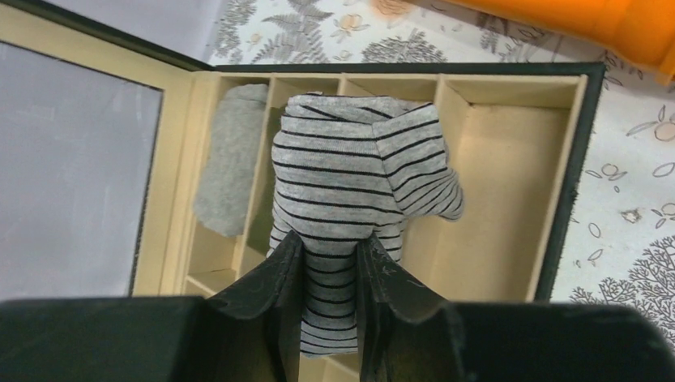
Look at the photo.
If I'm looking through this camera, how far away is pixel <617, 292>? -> 0.163m
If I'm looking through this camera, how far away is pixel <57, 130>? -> 0.241m
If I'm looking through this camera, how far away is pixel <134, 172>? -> 0.273m
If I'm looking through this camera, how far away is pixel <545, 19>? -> 0.164m
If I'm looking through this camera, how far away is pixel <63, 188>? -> 0.252m
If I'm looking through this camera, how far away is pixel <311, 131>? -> 0.118m
